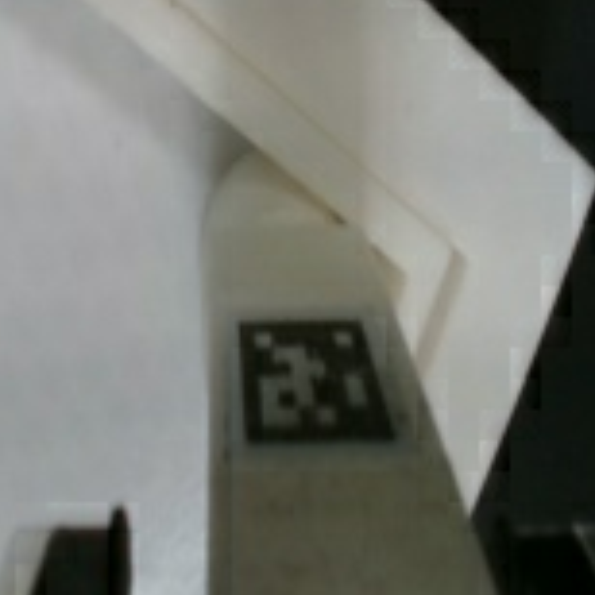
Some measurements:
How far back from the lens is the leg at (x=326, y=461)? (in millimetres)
The leg at (x=326, y=461) sits about 73 millimetres away.
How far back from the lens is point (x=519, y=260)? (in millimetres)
Point (x=519, y=260) sits about 124 millimetres away.
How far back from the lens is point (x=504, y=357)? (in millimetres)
Point (x=504, y=357) sits about 129 millimetres away.
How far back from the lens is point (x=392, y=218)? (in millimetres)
Point (x=392, y=218) sits about 117 millimetres away.
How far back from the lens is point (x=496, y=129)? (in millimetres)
Point (x=496, y=129) sits about 116 millimetres away.
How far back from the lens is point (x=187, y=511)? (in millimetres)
Point (x=187, y=511) sits about 157 millimetres away.
